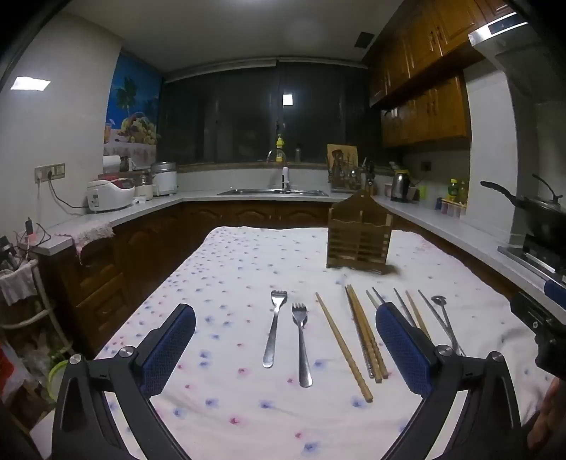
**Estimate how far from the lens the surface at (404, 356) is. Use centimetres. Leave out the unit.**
7.2

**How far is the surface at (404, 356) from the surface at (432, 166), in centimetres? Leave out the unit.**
194.6

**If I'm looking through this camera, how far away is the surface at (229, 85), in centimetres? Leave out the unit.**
181.8

